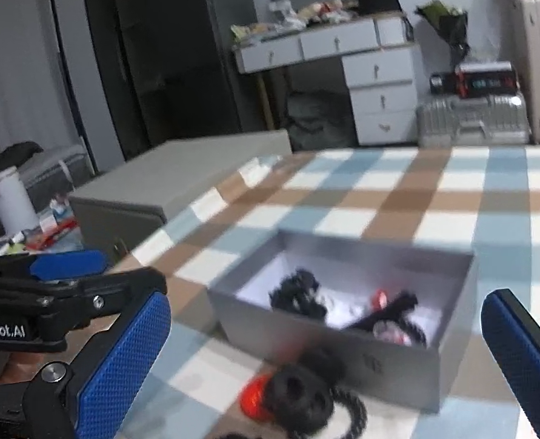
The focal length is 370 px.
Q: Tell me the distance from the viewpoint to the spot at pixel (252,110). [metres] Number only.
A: 2.16
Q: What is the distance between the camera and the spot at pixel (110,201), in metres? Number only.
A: 0.64
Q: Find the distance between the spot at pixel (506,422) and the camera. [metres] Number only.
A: 0.17
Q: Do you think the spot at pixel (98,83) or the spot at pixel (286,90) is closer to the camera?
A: spot at pixel (286,90)
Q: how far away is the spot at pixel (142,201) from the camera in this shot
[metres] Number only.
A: 0.59
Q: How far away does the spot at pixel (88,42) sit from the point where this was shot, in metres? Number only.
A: 2.52
